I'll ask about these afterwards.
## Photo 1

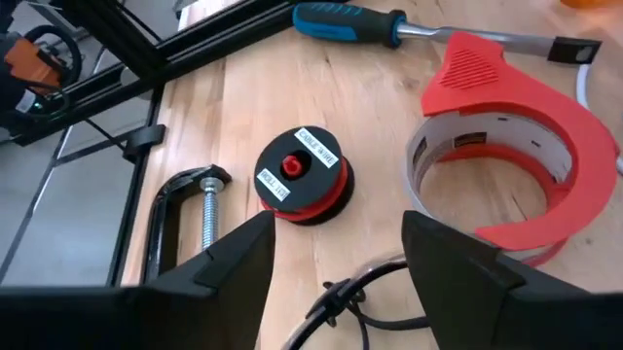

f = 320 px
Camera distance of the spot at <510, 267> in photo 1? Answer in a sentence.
The camera is separated from the spot at <510, 267> in photo 1 by 6.6cm.

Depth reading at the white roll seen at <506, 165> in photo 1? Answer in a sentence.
The range from the camera to the white roll seen at <506, 165> in photo 1 is 20.2cm.

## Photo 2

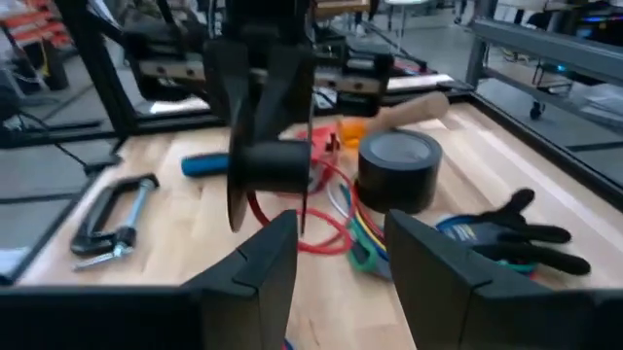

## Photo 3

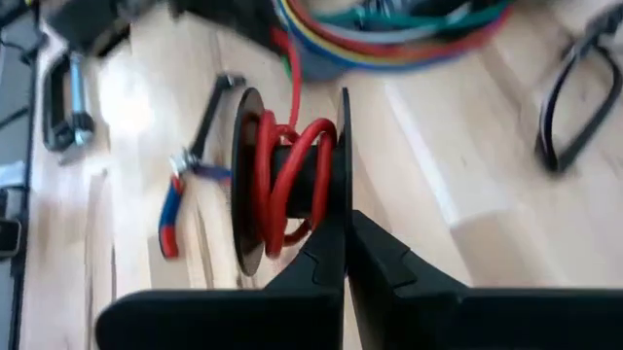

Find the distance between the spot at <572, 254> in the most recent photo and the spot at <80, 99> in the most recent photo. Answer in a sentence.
In the real scene, the spot at <572, 254> in the most recent photo and the spot at <80, 99> in the most recent photo are separated by 51.4cm, point to point.

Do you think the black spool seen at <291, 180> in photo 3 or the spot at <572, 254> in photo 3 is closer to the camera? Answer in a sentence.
Of the black spool seen at <291, 180> in photo 3 and the spot at <572, 254> in photo 3, the one in front from the camera's view is the black spool seen at <291, 180> in photo 3.

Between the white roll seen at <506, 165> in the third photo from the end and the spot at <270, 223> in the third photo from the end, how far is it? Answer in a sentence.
From the spot at <270, 223> in the third photo from the end to the white roll seen at <506, 165> in the third photo from the end it is 17.7cm.

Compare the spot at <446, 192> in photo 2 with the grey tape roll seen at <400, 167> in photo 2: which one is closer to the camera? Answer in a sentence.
For the spot at <446, 192> in photo 2 versus the grey tape roll seen at <400, 167> in photo 2, closer to the camera is the grey tape roll seen at <400, 167> in photo 2.

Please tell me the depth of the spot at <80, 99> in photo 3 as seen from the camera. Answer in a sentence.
The range from the camera to the spot at <80, 99> in photo 3 is 39.6cm.

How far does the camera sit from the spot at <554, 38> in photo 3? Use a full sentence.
The camera's distance to the spot at <554, 38> in photo 3 comes out to 22.6cm.

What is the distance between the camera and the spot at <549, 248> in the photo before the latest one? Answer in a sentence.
The scene depth at the spot at <549, 248> in the photo before the latest one is 31.8cm.

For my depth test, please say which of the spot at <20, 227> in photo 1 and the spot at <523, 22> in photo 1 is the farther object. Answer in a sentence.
From the camera's viewpoint, the farther of the spot at <20, 227> in photo 1 and the spot at <523, 22> in photo 1 is the spot at <20, 227> in photo 1.

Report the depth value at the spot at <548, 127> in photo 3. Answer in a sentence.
The spot at <548, 127> in photo 3 appears at a camera distance of 19.1cm.

